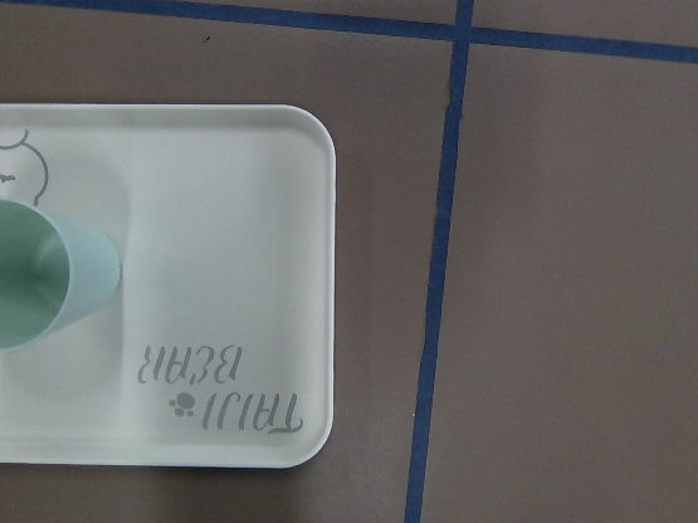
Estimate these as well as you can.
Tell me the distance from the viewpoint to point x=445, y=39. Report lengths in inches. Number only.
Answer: 14.2
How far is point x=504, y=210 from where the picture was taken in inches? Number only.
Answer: 14.3
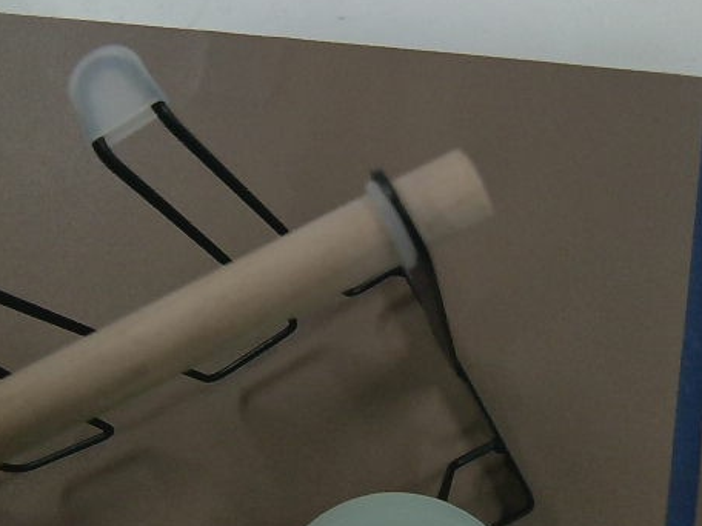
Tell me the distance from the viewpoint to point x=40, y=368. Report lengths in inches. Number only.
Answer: 5.3
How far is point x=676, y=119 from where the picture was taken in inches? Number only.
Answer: 11.6
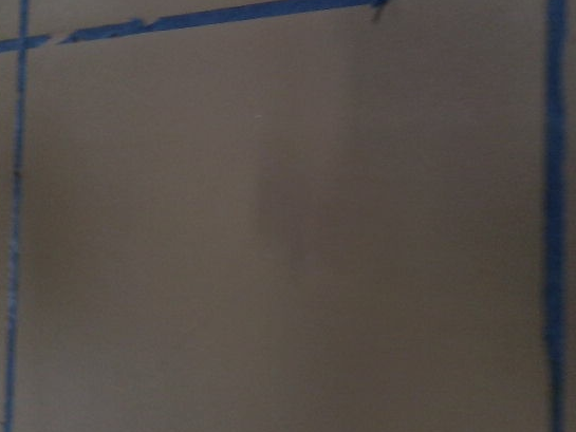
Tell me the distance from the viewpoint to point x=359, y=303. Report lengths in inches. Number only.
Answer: 11.5
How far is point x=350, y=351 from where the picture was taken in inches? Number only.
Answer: 11.5
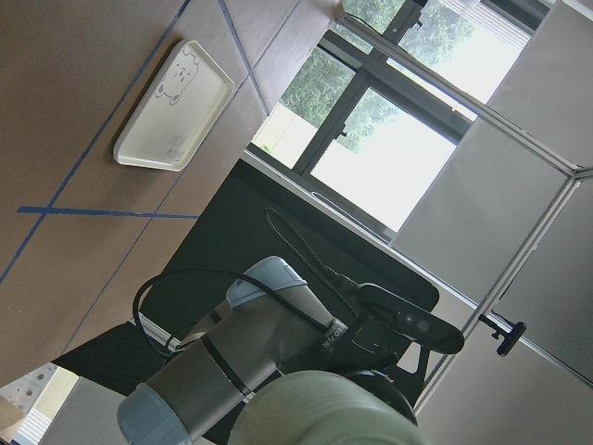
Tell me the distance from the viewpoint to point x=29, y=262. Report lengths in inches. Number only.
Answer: 24.9
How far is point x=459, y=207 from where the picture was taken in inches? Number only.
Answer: 100.7
